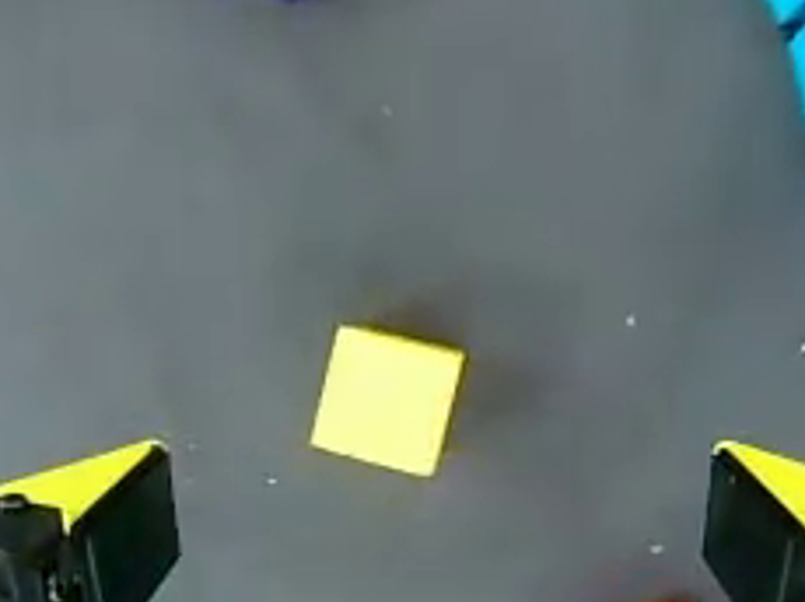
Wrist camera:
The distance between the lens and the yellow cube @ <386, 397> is 0.167 m.
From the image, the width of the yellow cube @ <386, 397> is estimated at 0.029 m.
